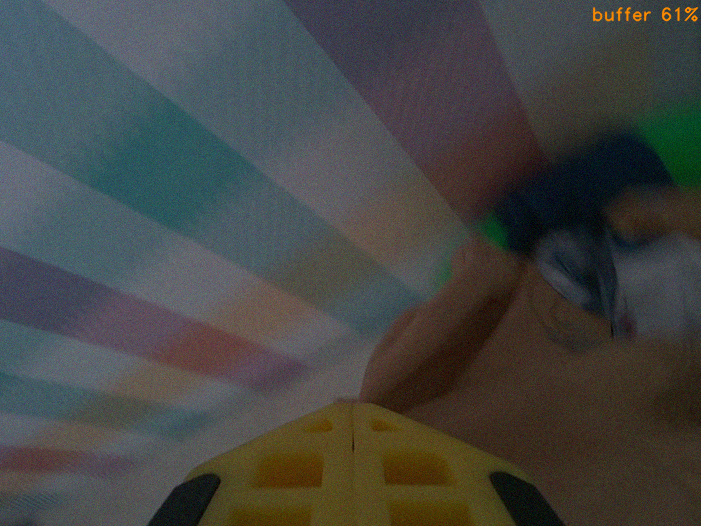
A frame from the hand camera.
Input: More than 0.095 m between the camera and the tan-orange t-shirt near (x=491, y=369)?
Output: Yes.
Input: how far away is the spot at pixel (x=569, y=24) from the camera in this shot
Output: Maybe 0.276 m.
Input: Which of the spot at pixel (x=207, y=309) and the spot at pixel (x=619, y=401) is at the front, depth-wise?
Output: The nearer one is the spot at pixel (x=619, y=401).
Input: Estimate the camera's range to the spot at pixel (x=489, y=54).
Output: Close to 0.280 m.
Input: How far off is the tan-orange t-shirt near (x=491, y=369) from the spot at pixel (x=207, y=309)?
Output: The distance is about 0.289 m.
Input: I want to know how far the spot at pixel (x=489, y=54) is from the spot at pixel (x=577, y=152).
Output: Close to 0.114 m.
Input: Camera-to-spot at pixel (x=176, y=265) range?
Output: I'd estimate 0.364 m.
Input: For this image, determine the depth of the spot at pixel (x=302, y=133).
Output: Depth: 0.293 m.
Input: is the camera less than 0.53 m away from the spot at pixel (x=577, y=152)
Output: Yes.
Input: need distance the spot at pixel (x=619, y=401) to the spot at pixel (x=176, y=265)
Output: 0.323 m or so.
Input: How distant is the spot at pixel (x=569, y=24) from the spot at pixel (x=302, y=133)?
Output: Estimated: 0.187 m.
